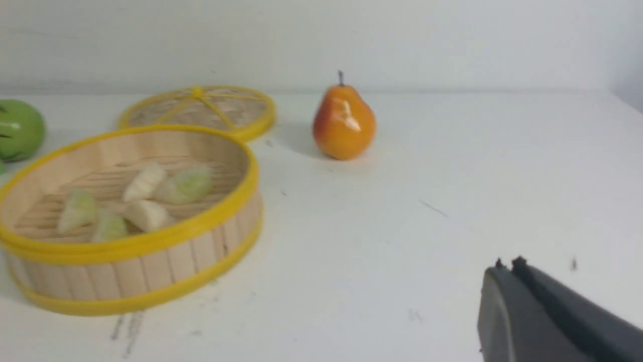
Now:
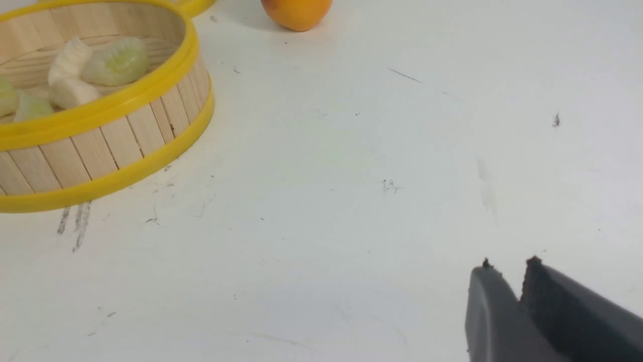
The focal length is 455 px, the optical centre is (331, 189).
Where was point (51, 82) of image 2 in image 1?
[126, 199]
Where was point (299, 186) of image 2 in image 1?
[332, 314]
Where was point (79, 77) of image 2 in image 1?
[151, 196]
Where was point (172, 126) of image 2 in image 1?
[225, 247]
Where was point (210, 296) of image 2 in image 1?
out of view
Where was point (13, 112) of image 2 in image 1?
[91, 224]
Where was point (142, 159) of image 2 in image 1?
[195, 274]
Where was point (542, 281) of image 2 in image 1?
on the gripper
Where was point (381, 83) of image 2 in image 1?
[413, 216]
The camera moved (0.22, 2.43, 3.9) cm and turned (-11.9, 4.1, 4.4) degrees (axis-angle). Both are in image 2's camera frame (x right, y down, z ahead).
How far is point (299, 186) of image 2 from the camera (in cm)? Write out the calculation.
Match in image 1: (332, 314)
Lens distortion: small
Corrected for the turn = (332, 314) rotated by (11.9, -4.1, -4.4) degrees = (306, 218)
Parallax in y = 218 - 186 = 32 px
Pixels from centre = 218 - 189 = 29 px
Depth = (focal length * move down - pixels from centre * move ahead) / parallax = (455 * 2.43 - 29 * 3.9) / 32 = (1105.65 - 113.1) / 32 = 992.55 / 32 = 31.0 cm
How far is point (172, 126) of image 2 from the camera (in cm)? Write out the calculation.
Match in image 1: (225, 247)
Lens distortion: small
Corrected for the turn = (225, 247) rotated by (11.9, -4.1, -4.4) degrees = (192, 162)
Parallax in y = 162 - 126 = 36 px
Pixels from centre = 162 - 189 = -27 px
Depth = (focal length * move down - pixels from centre * move ahead) / parallax = (455 * 2.43 - (-27) * 3.9) / 36 = (1105.65 - (-105.3)) / 36 = 1210.95 / 36 = 33.6 cm
